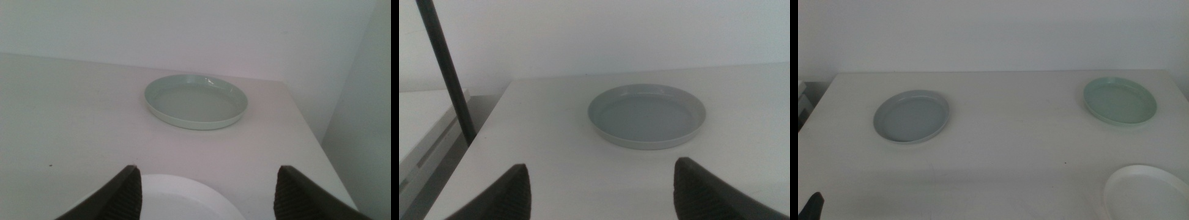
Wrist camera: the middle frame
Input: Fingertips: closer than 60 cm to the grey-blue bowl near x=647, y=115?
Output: yes
